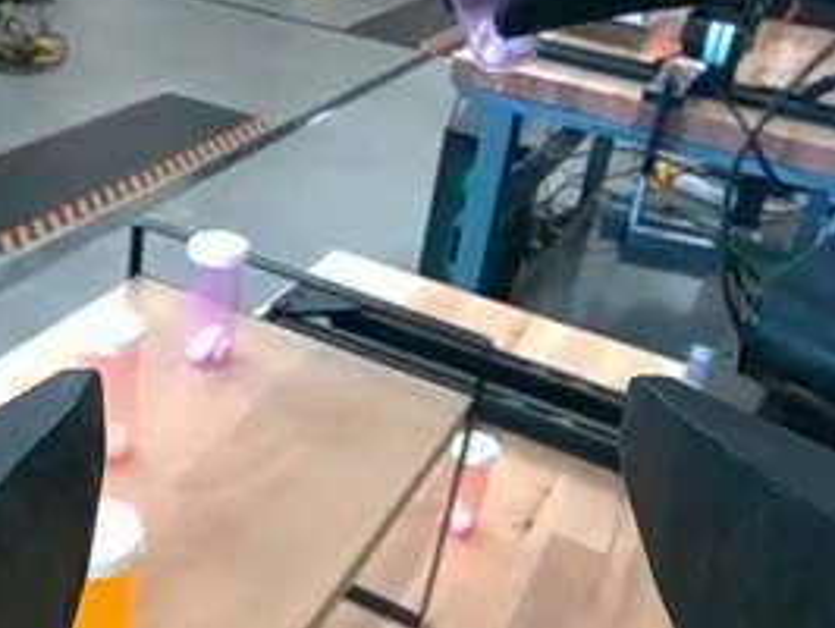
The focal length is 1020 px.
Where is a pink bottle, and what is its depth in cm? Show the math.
Position in the image: (218, 249)
Opposite edges: (218, 230), (218, 365)
Span in pixels = 365 - 230 = 135 px
Physical span: about 6.8 cm
Distance from the camera = focal length * physical span / span in pixels = 1020 * 6.8 / 135 = 51.4 cm
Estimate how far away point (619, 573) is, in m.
0.611
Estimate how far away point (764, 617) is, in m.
0.082
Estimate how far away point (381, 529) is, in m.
0.407
